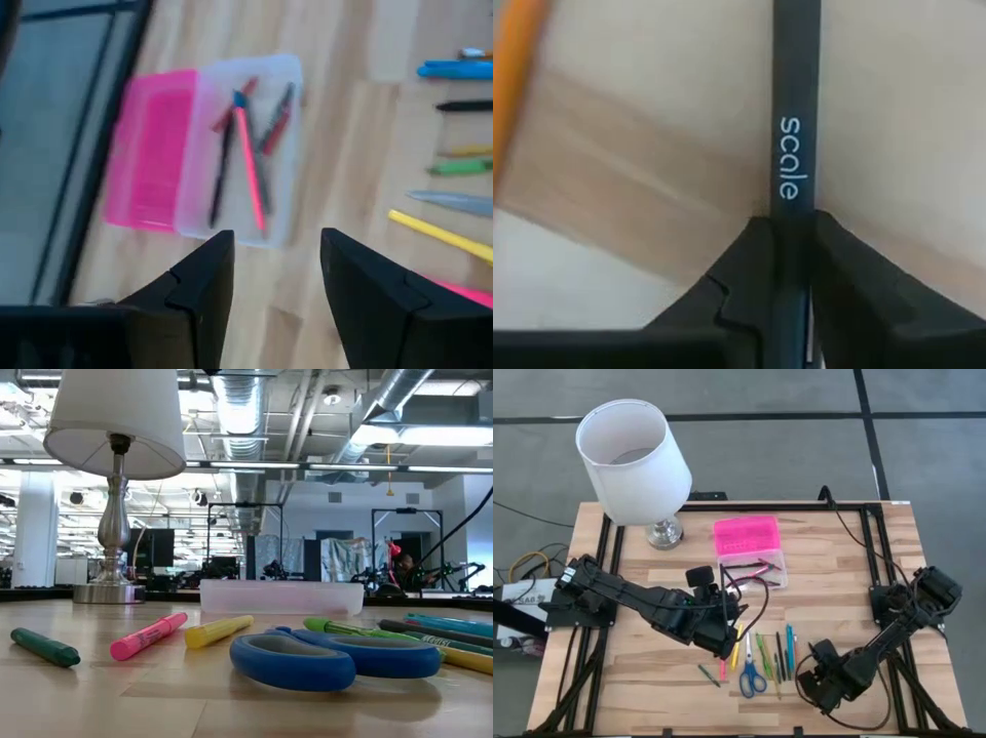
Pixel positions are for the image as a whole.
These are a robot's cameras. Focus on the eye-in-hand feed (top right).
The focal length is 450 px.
Looking through the camera, the dark pen seen at (798, 116) is about 92 mm away.
For the jaws to point directly at the dark pen seen at (798, 116), the camera frame direction is up.
